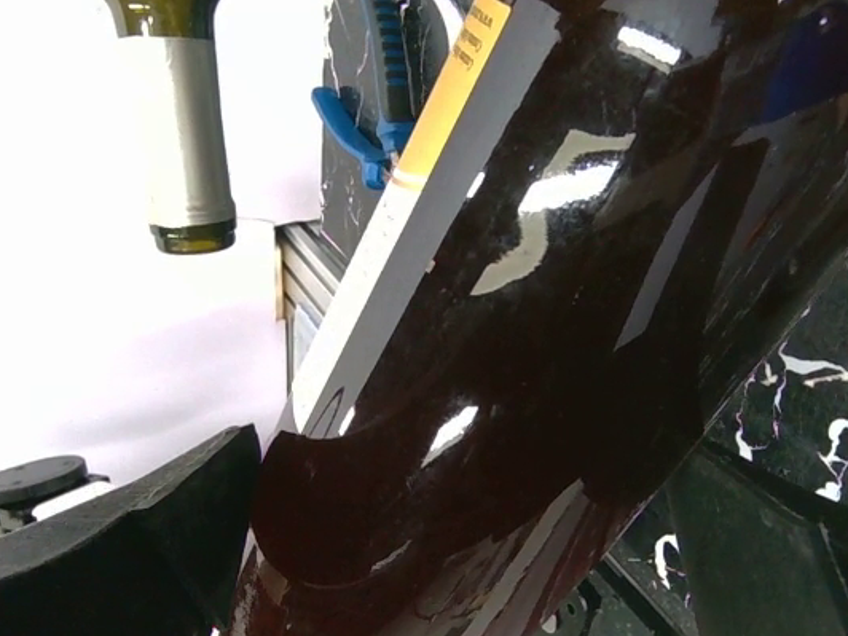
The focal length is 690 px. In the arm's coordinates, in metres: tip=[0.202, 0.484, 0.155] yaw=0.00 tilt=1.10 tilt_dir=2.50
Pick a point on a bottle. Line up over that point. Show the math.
Bottle: pixel (681, 112)
Where the gripper would land: (825, 342)
Offset right in the image ≈ 0.054 m (measured parallel to the ground, though from here the point appears left of the landing spot)
Offset up in the image ≈ 0.066 m
Image right, in the arm's axes = (cos(yaw), sin(yaw)) = (cos(0.00), sin(0.00)) = (1.000, 0.000)
Image up, in the arm's axes = (-sin(yaw), cos(yaw)) = (0.000, 1.000)
Move = offset right × image right + offset up × image up = 0.054 × (1.000, 0.000) + 0.066 × (0.000, 1.000) = (0.054, 0.066) m
Goal = tip + move = (0.202, 0.484) + (0.054, 0.066) = (0.256, 0.550) m
Length of the move = √(0.054² + 0.066²) = 0.085 m
Lined up before the move (within 0.02 m)? 0.085 ≥ 0.02, so no
